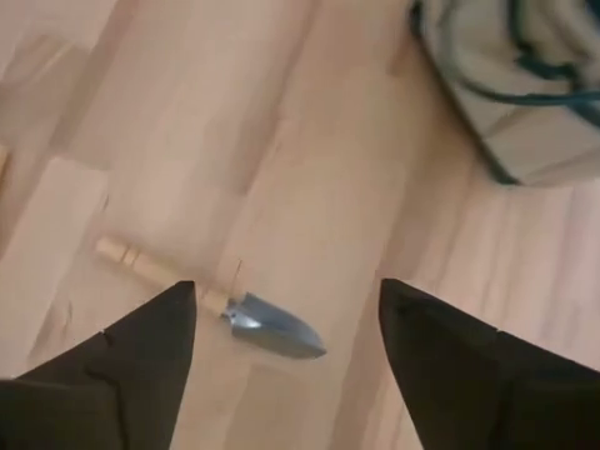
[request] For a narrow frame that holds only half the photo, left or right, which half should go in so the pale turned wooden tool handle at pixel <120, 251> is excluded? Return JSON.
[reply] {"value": "right"}
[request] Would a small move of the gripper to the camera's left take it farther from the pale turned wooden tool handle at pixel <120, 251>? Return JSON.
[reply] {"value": "no"}
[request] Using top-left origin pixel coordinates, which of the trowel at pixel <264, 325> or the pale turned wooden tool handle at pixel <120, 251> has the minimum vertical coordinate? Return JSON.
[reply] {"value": "the pale turned wooden tool handle"}
